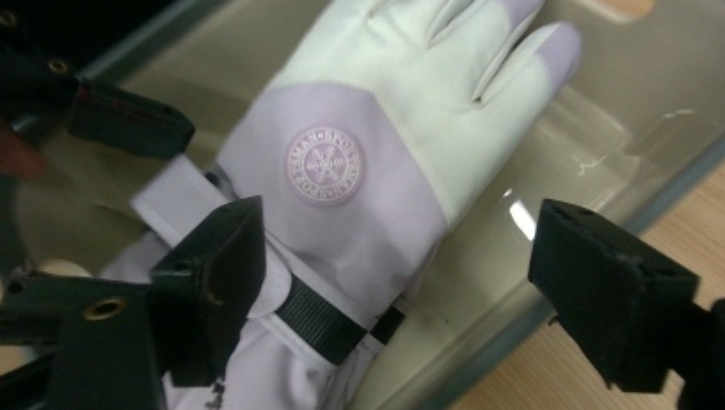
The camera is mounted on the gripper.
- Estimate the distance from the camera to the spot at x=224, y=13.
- 18.7 cm
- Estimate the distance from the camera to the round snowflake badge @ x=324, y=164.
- 14.2 cm
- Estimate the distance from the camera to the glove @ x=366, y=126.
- 14.5 cm
